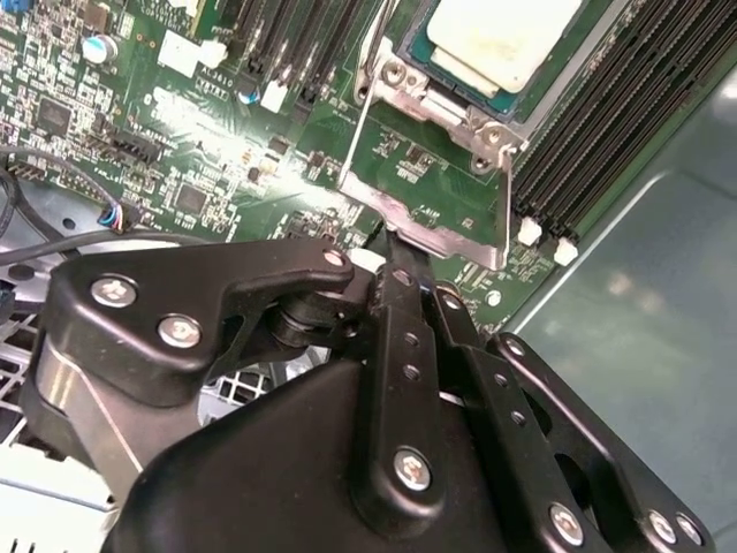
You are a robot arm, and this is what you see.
- closer to camera: pixel x=96, y=57 or pixel x=567, y=141?
- pixel x=96, y=57
- Which is nearest the camera out of pixel x=123, y=363 and pixel x=690, y=353?
- pixel x=123, y=363
- How far off is pixel x=679, y=247 from whoever took this picture? In centimetres, please.
- approximately 16.5 centimeters
- Depth reading at pixel x=271, y=101? In centimetres, please.
- approximately 15.9 centimeters
- Compute the depth of pixel x=363, y=180 in camera coordinates. In centimetres, please.
- approximately 19.3 centimeters
- what is distance between pixel x=567, y=141 and pixel x=96, y=57
In centimetres, please.
- approximately 18.0 centimeters
- dist pixel x=123, y=363 to pixel x=271, y=101? In centimetres, please.
- approximately 11.9 centimeters
- Please give distance of pixel x=690, y=353 from pixel x=679, y=247. In centimetres, please.
- approximately 4.2 centimeters
